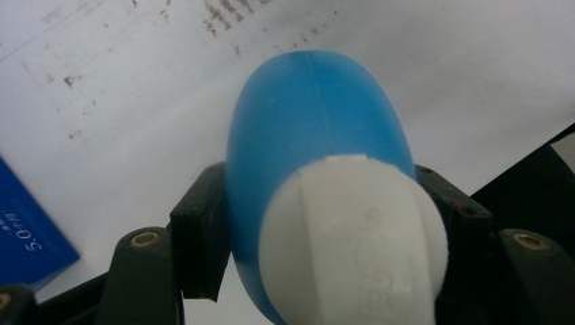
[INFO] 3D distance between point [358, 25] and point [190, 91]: 15cm
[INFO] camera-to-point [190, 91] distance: 23cm
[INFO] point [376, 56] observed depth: 24cm
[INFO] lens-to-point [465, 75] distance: 24cm
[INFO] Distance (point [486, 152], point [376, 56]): 12cm
